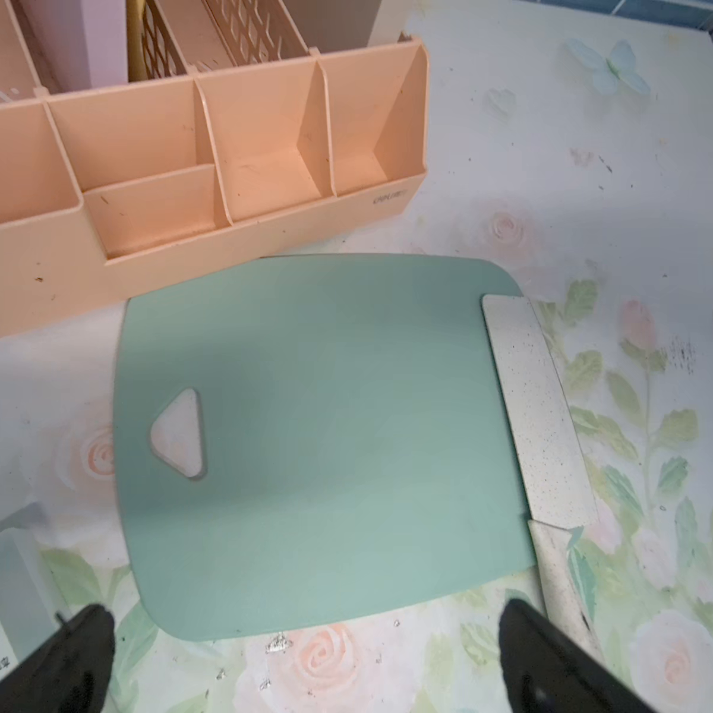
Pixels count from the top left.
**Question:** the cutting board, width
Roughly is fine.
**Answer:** Approx. 11 inches.

